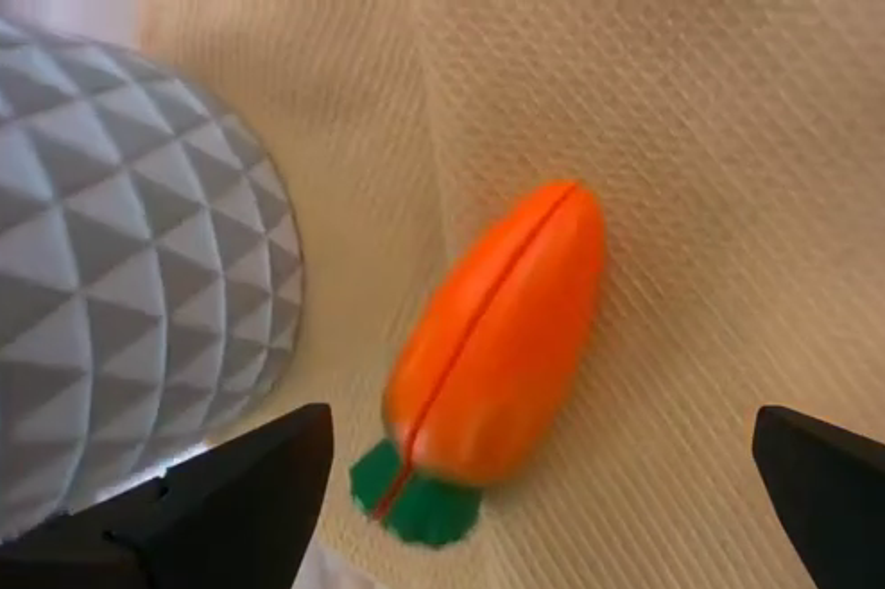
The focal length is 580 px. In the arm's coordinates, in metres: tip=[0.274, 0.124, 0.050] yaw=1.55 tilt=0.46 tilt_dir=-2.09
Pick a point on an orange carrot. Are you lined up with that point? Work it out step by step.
Orange carrot: pixel (489, 358)
Where the gripper would land: (608, 377)
Error right in the image: about -0.021 m
Error up in the image: about 0.009 m
Image right, in the arm's axes = (cos(yaw), sin(yaw)) = (cos(1.55), sin(1.55)) = (0.021, 1.000)
Image up, in the arm's axes = (-sin(yaw), cos(yaw)) = (-1.000, 0.021)
Move = error right * image right + error up * image up = -0.021 * (0.021, 1.000) + 0.009 * (-1.000, 0.021) = (-0.009, -0.021) m
Goal = tip + move = (0.274, 0.124) + (-0.009, -0.021) = (0.265, 0.103) m
Distance to move = sqrt((-0.009)^2 + (-0.021)^2) = 0.023 m
Lined up (within 0.02 m)? 0.023 >= 0.02, so no
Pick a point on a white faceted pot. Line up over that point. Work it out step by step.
White faceted pot: pixel (77, 269)
Where the gripper would land: (608, 377)
Error right in the image: about -0.087 m
Error up in the image: about 0.030 m
Image right, in the arm's axes = (cos(yaw), sin(yaw)) = (cos(1.55), sin(1.55)) = (0.021, 1.000)
Image up, in the arm's axes = (-sin(yaw), cos(yaw)) = (-1.000, 0.021)
Move = error right * image right + error up * image up = -0.087 * (0.021, 1.000) + 0.030 * (-1.000, 0.021) = (-0.032, -0.086) m
Goal = tip + move = (0.274, 0.124) + (-0.032, -0.086) = (0.242, 0.038) m
Distance to move = sqrt((-0.032)^2 + (-0.086)^2) = 0.092 m
Already lined up (within 0.02 m)? 0.092 >= 0.02, so no
